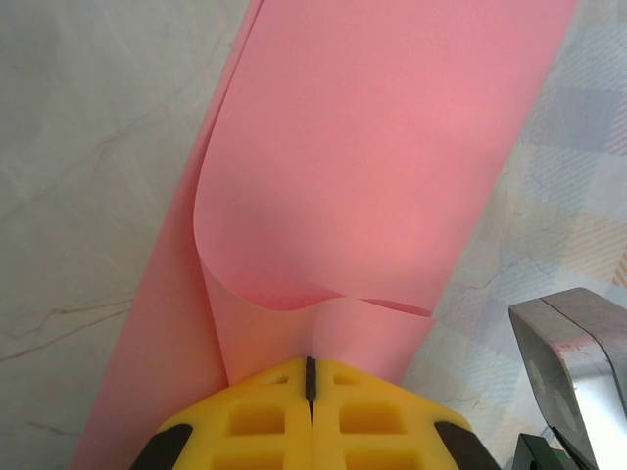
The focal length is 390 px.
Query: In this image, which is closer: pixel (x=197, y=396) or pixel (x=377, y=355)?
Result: Pixel (x=197, y=396)
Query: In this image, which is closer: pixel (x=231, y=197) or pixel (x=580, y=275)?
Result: Pixel (x=231, y=197)
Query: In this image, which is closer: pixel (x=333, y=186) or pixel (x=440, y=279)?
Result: Pixel (x=333, y=186)
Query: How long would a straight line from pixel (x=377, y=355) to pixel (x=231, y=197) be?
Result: 0.074 meters
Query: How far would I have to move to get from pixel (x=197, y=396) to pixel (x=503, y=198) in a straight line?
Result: 0.131 meters
